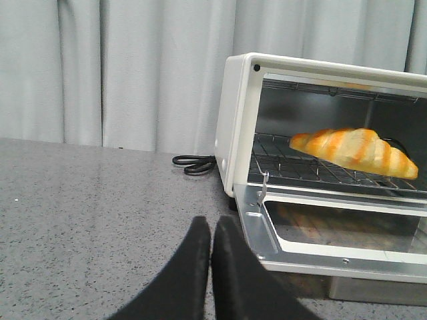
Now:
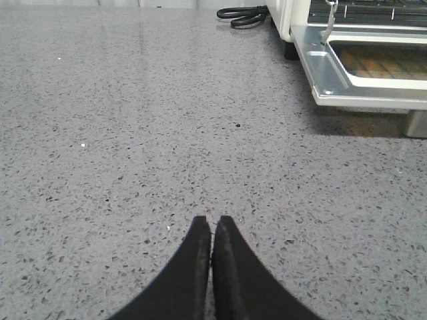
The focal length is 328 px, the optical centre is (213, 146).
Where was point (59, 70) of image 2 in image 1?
[13, 213]
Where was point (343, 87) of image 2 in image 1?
[273, 252]
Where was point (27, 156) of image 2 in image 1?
out of view
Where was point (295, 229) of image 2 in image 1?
out of view
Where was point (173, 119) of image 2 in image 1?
[120, 274]
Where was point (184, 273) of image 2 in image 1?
on the gripper
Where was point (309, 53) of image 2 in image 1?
[247, 213]
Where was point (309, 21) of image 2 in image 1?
[248, 180]
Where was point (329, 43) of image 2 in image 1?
[264, 203]
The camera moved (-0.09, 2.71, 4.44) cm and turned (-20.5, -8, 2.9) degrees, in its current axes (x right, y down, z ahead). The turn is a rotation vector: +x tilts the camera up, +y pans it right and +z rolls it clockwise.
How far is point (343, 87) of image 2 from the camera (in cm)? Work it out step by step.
In image 1: (273, 252)
Lens distortion: small
Without the rotation = (273, 252) rotated by (20.5, 8, -2.9) degrees = (321, 128)
Disparity in y = 128 - 87 = 41 px
Pixels from centre = 128 - 146 = -18 px
Depth = (focal length * move down - pixels from centre * move ahead) / disparity = (328 * 2.71 - (-18) * 4.44) / 41 = (888.88 - (-79.92)) / 41 = 968.8 / 41 = 23.6 cm
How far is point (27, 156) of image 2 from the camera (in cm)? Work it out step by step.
In image 1: out of view, so can't triangulate
Depth by eye: about 22.9 cm
